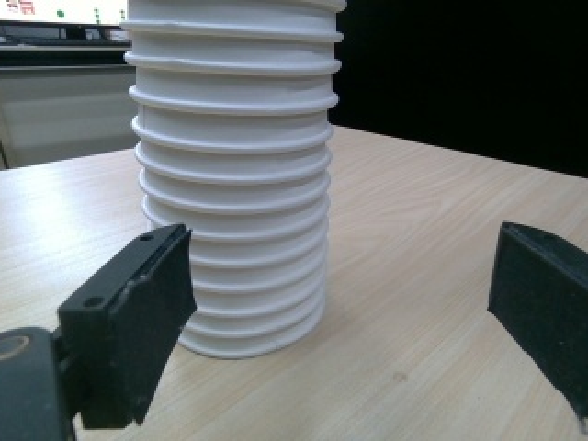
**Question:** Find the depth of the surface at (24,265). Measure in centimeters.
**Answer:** It's 25.8 cm away.

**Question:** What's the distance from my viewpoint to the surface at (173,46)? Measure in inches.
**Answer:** It's about 5.3 in away.

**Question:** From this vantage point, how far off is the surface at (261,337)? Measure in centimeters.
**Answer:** Around 18.3 cm.

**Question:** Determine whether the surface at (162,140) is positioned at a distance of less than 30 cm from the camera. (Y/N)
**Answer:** Y.

